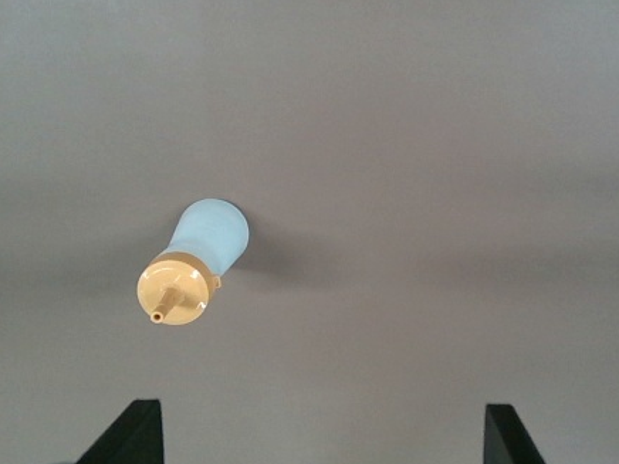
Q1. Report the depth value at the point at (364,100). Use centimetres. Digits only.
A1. 52.1

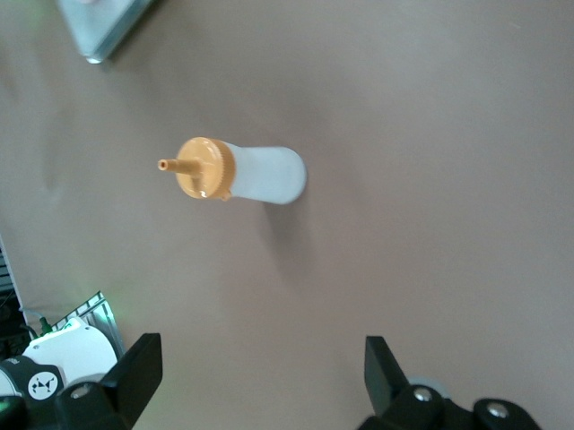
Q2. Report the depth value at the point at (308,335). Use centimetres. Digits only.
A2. 42.8

